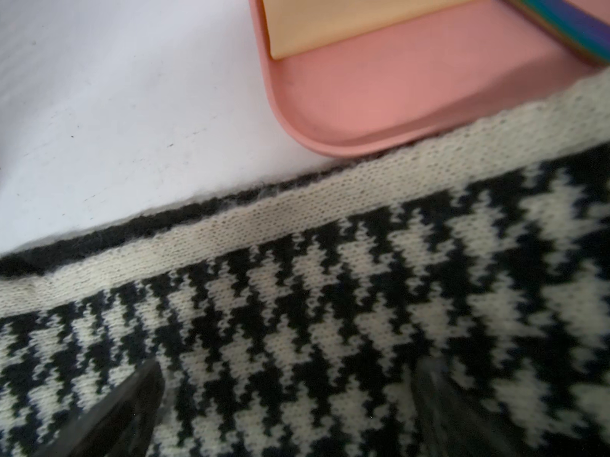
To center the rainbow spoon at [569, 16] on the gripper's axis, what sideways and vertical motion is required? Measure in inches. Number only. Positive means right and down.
[+4.0, -4.3]
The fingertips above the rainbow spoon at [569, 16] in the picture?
no
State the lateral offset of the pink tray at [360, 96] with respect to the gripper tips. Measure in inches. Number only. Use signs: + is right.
+1.3
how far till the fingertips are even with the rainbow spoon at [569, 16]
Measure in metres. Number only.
0.052
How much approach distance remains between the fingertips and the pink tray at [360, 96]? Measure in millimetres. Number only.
59
